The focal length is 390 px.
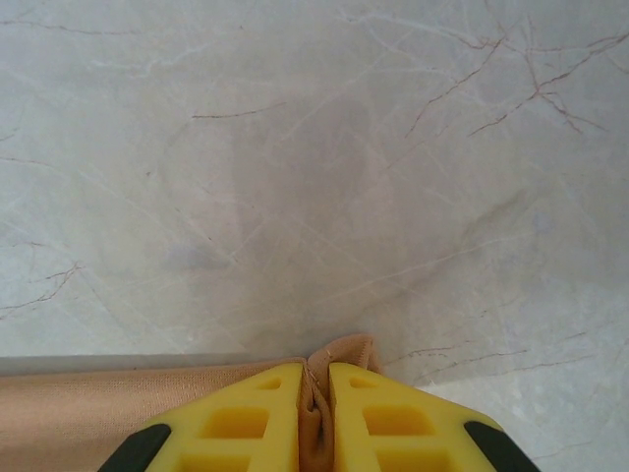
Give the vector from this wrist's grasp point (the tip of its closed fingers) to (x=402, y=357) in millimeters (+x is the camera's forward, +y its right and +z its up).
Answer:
(0, 21, 6)

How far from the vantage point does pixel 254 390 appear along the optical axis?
0.08 metres

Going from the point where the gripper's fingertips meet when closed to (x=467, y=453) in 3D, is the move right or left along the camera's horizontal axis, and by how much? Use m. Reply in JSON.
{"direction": "right", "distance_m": 0.021}

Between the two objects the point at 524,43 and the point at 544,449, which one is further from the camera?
the point at 544,449

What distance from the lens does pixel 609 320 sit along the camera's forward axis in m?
0.09

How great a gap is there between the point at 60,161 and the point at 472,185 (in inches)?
3.48

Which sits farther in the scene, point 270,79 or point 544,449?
point 544,449

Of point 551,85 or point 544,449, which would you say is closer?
point 551,85

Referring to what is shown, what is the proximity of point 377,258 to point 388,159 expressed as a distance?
2.2 centimetres

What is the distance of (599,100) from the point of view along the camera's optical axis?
81mm

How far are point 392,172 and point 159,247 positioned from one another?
54mm

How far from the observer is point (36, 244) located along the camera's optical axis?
84 mm

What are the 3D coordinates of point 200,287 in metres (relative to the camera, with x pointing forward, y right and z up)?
(0.088, -0.025, -0.011)

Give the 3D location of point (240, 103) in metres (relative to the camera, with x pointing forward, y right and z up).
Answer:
(0.079, -0.014, 0.027)

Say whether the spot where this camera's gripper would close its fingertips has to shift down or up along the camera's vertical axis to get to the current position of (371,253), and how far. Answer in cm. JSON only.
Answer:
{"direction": "up", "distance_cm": 3.1}

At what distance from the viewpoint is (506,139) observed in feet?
0.27

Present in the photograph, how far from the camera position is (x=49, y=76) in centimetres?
7.7

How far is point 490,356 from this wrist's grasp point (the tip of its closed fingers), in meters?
0.04

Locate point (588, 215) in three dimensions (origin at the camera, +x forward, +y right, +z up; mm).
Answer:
(87, 63, 5)

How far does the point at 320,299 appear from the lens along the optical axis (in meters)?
0.09

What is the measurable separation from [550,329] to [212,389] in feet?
0.27

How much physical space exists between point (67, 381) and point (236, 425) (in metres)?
0.05

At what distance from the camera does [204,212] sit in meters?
0.08

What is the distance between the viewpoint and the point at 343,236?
0.09 meters
